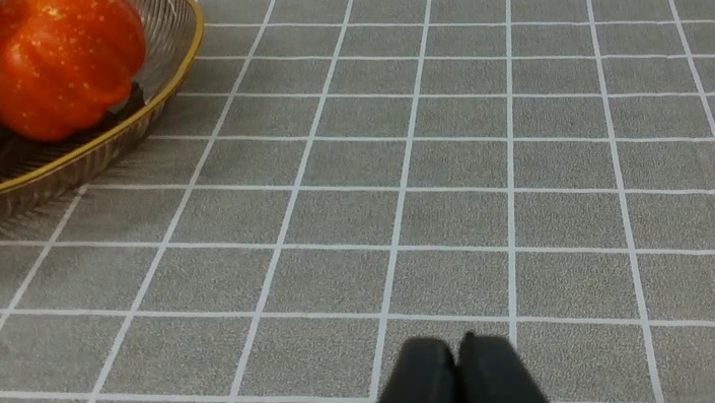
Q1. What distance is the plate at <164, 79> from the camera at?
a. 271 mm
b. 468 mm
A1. b

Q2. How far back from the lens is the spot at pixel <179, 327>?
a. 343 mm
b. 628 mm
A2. a

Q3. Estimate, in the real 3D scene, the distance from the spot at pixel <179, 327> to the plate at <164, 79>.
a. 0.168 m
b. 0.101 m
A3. a

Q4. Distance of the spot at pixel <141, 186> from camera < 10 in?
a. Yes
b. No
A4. b

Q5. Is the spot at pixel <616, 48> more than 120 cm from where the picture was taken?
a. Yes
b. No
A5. b

